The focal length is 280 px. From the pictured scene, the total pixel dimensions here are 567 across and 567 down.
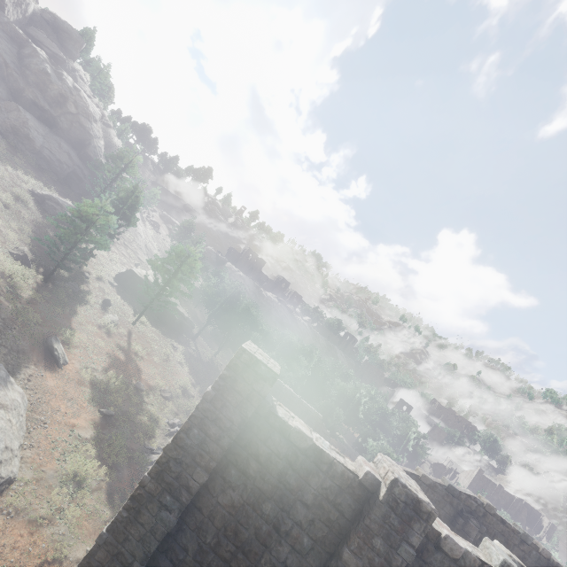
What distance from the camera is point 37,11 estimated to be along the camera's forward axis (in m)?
51.2

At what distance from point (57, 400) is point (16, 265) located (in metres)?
11.6

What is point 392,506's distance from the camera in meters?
6.87

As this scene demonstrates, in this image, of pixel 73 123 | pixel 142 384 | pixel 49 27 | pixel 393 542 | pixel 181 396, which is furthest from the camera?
pixel 49 27

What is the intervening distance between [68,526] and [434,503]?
18.5m

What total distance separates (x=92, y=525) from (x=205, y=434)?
12.7 meters

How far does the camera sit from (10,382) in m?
15.0

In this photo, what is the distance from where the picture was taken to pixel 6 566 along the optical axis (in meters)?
10.7

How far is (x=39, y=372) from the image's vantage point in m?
18.3

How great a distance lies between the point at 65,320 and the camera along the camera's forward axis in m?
23.7

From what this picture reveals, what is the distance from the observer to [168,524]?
706 cm

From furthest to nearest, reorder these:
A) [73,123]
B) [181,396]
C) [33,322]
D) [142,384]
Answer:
[73,123] → [181,396] → [142,384] → [33,322]

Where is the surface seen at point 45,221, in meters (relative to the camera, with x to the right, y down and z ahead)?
(-26.39, -6.83, 31.45)

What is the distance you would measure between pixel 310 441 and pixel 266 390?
72.3 inches

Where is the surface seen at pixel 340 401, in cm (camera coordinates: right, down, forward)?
(1202, 2487, 5962)

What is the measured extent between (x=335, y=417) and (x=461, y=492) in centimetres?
3508

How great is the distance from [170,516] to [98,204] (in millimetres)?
24464

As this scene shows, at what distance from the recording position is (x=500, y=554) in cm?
712

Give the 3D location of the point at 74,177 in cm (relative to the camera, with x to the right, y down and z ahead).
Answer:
(-3266, -1657, 4438)

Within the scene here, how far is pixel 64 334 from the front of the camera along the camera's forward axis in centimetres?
2161

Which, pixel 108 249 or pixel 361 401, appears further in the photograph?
pixel 361 401

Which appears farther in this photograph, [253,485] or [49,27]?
[49,27]

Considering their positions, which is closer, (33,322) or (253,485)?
(253,485)
